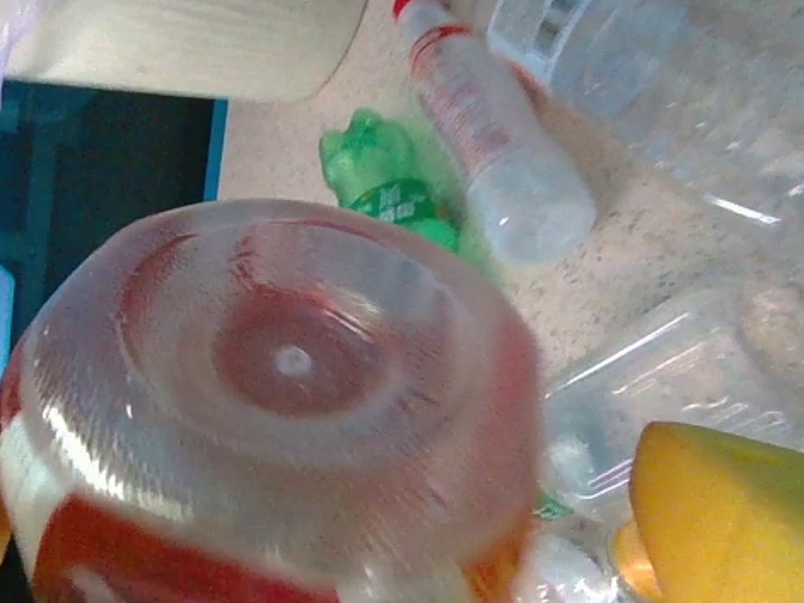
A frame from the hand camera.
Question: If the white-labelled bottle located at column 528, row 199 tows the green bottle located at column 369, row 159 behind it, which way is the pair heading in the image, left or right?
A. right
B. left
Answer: A

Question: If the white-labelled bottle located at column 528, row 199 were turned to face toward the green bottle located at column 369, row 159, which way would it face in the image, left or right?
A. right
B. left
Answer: B

